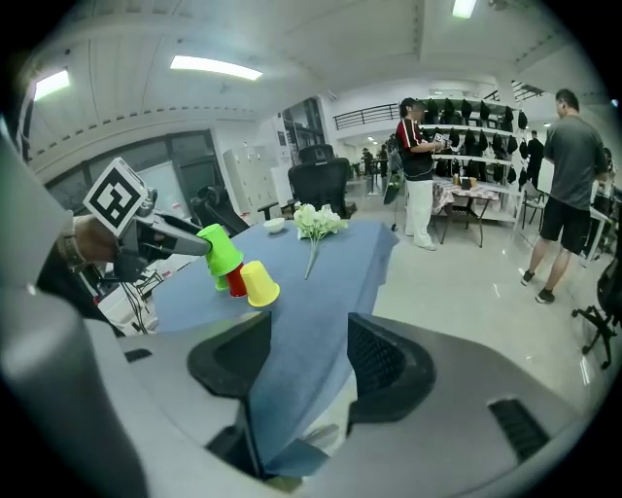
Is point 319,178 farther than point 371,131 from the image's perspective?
No

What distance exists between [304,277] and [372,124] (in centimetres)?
717.9

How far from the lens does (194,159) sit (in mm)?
2372

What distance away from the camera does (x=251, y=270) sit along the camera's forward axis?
0.894 feet

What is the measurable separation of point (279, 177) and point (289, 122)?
2.451 m

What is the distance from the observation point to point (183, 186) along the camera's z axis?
229.5cm

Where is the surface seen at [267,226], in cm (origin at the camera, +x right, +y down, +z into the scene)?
(-19.1, -8.0, 63.1)

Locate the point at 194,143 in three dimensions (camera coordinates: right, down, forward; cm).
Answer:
(-250.1, -217.3, 228.9)

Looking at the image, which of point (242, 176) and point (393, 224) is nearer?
point (393, 224)

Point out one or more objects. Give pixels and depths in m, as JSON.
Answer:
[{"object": "red cup", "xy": [236, 282], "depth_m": 0.316}]

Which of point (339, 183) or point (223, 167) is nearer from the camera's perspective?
point (339, 183)

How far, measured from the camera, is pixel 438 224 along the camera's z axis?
179.0 centimetres

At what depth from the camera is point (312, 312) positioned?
0.253 m

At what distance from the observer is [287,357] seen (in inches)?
7.28

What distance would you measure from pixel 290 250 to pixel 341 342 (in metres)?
0.340

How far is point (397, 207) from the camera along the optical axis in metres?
2.589

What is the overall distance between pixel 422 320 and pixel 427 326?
5.4cm

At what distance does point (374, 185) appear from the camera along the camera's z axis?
3705mm
